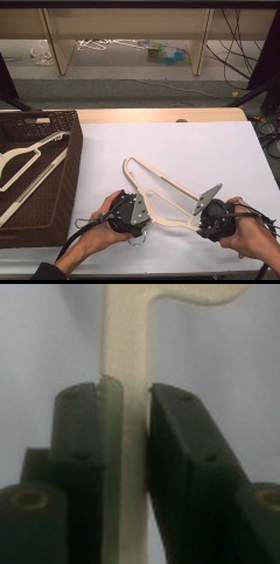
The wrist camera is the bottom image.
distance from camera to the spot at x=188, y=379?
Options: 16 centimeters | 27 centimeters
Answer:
16 centimeters
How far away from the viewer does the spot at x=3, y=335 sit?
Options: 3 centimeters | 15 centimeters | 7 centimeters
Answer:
15 centimeters
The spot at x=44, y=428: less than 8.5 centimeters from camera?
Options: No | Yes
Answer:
No
